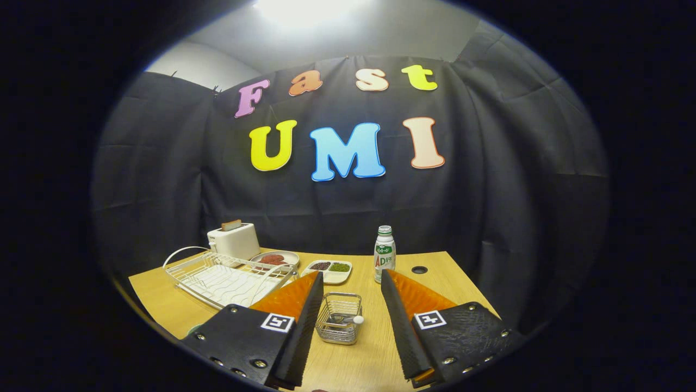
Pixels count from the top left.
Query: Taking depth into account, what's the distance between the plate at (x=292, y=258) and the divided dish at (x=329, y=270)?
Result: roughly 20.0 cm
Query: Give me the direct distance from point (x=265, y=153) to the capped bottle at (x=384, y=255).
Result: roughly 82.9 cm
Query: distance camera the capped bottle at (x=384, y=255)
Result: roughly 45.0 cm
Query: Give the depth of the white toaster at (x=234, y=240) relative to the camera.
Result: roughly 56.2 cm
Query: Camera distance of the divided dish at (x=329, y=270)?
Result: roughly 55.0 cm
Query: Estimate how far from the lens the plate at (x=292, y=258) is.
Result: roughly 66.0 cm
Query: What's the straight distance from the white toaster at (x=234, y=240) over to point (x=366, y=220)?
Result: roughly 57.8 cm
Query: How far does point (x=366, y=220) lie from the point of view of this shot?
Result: roughly 80.5 cm
